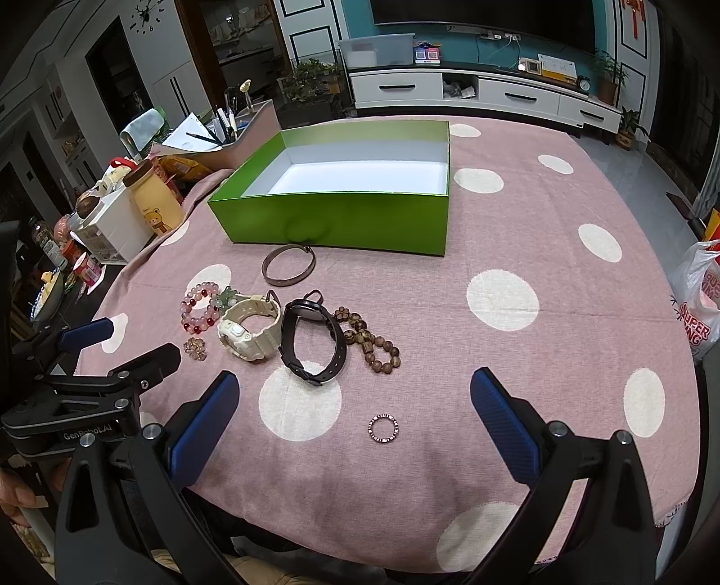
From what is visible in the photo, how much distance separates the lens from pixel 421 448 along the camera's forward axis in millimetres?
170

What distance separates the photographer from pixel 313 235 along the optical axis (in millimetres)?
295

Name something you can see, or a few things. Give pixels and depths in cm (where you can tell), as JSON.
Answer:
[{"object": "plastic bag", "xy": [700, 297]}, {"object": "small ring", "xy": [384, 425]}, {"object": "black watch", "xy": [313, 342], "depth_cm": 23.9}, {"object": "empty green box", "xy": [342, 216], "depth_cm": 26.2}, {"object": "cream watch", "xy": [248, 331]}, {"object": "metal bangle", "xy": [288, 270]}]

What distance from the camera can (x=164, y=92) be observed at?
1.739 metres

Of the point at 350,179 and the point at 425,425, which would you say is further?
the point at 350,179

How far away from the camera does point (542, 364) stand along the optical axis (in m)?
0.186

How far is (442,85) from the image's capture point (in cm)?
134.6

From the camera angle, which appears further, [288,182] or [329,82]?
[329,82]

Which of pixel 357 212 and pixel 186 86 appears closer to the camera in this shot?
pixel 357 212

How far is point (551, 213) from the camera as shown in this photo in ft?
0.934

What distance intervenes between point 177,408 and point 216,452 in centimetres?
6.9

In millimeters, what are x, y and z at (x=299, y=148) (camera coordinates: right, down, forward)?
(-97, -244, 418)

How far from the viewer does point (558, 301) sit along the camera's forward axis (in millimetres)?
214

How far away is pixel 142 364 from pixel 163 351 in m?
0.019

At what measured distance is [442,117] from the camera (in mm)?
499

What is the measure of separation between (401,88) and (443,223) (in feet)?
5.751

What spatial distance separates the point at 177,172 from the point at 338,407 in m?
0.543

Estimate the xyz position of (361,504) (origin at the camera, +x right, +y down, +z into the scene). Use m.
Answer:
(0.003, 0.148, 0.152)
